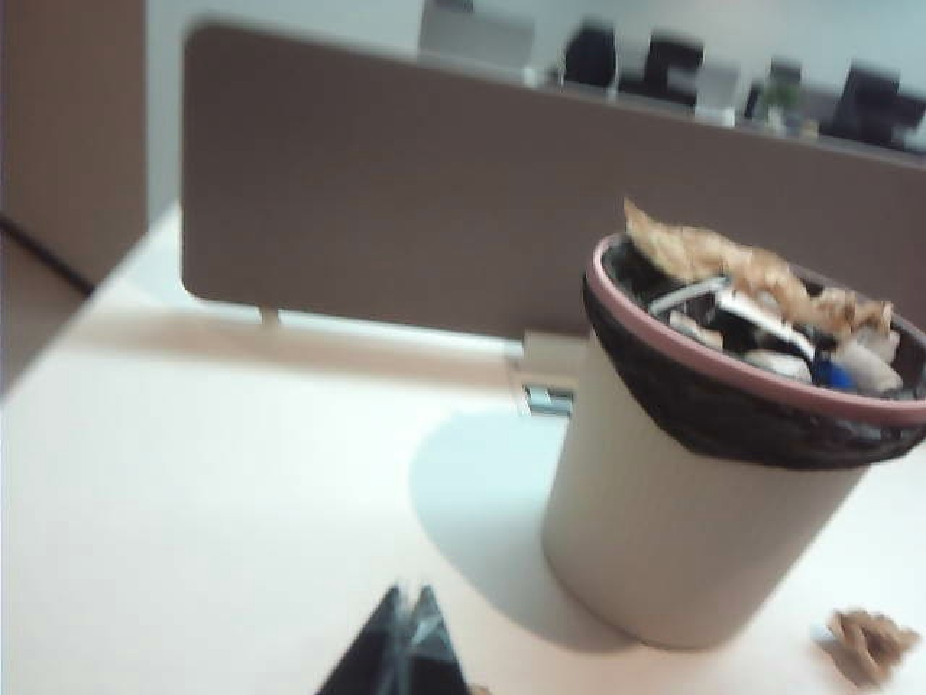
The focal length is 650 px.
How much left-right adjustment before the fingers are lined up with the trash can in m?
0.151 metres to the right.

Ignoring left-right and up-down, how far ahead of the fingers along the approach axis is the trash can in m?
Roughly 0.264 metres.

